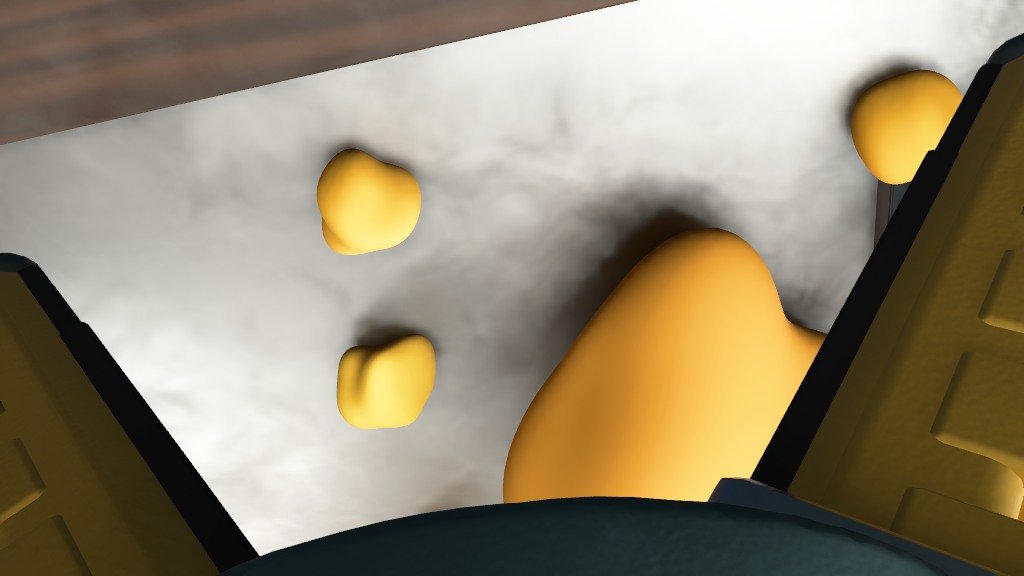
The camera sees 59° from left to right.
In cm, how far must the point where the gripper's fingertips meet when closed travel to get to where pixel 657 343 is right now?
39.1

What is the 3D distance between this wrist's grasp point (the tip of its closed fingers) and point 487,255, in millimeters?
446

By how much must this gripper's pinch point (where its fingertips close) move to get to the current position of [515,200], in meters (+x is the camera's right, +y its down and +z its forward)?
(0.003, -0.046, 0.419)

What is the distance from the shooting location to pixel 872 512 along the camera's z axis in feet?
0.200

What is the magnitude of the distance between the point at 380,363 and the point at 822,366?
512 mm

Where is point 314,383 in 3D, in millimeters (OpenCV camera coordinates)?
(-137, 66, 631)

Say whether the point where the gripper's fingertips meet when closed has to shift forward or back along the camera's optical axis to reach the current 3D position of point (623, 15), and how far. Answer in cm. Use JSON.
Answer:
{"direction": "forward", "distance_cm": 34.6}

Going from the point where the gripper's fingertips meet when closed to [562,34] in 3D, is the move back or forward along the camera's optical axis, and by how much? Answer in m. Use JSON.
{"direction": "forward", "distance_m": 0.351}

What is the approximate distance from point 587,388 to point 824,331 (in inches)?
7.88

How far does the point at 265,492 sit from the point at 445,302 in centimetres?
24.3

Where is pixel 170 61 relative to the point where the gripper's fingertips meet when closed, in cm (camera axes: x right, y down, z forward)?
(-16.7, -10.5, 32.8)

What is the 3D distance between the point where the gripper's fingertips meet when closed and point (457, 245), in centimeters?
44.1

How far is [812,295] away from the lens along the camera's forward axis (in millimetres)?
600

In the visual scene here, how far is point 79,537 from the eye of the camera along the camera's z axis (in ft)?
0.244

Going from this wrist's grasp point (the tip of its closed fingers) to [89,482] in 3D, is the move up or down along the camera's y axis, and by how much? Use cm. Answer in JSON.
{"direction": "down", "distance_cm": 2.2}

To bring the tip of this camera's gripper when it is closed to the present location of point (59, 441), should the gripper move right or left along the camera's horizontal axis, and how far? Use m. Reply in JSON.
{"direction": "left", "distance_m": 0.041}

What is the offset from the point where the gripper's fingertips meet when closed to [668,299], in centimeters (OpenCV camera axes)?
(8.6, 1.2, 38.1)

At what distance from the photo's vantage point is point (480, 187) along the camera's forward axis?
0.530 m

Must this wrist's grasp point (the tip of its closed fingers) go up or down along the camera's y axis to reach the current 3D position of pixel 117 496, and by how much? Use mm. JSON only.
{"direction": "down", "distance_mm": 23}

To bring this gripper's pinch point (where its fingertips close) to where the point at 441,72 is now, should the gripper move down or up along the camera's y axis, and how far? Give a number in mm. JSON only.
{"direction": "up", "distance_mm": 108}
